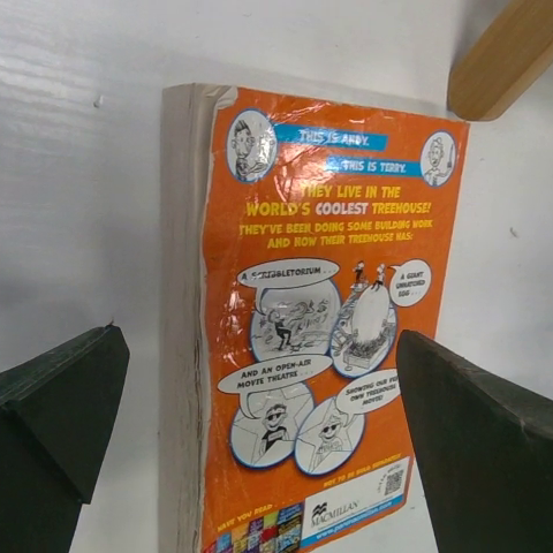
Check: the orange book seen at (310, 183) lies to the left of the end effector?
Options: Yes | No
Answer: No
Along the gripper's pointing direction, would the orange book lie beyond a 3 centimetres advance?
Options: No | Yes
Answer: Yes
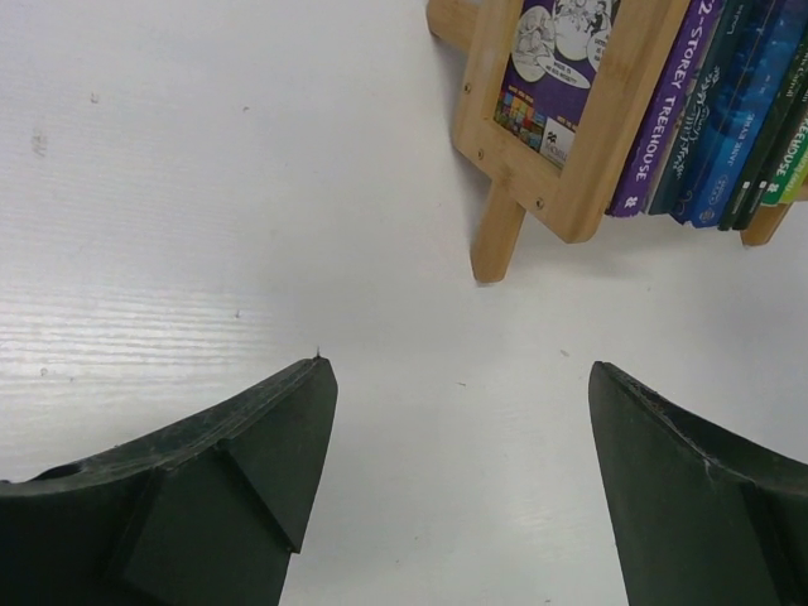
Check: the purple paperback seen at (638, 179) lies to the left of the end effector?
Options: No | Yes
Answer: No
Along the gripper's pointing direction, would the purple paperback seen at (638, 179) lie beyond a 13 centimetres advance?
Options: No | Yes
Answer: Yes
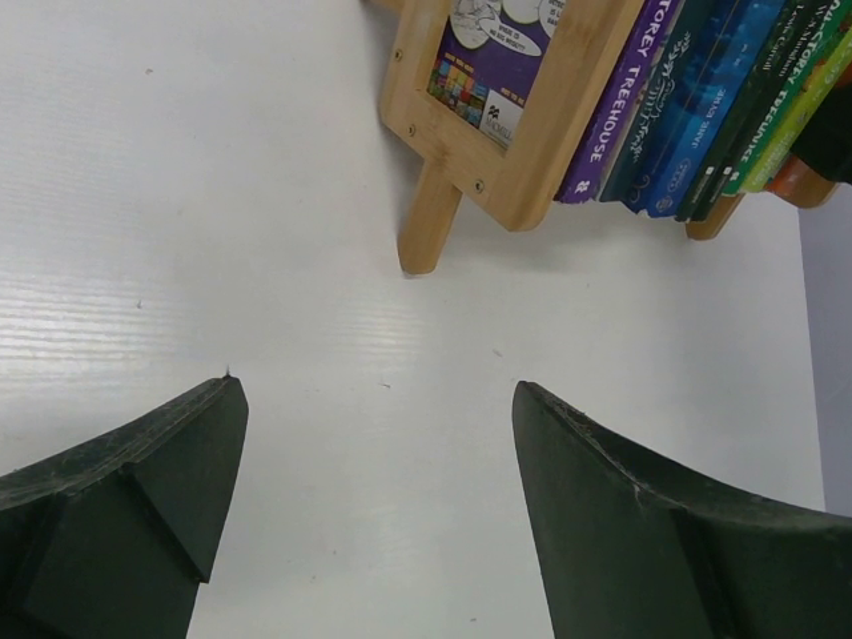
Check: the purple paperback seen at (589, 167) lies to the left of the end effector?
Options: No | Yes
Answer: No
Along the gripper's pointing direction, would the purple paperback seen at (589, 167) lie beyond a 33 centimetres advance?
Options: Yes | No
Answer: No
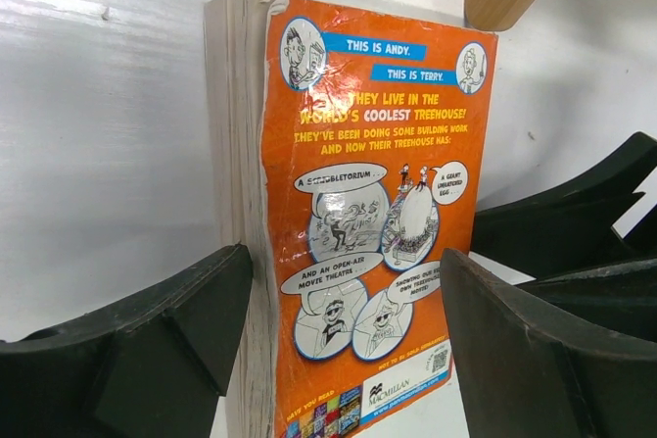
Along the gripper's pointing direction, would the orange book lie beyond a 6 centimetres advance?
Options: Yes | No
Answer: No
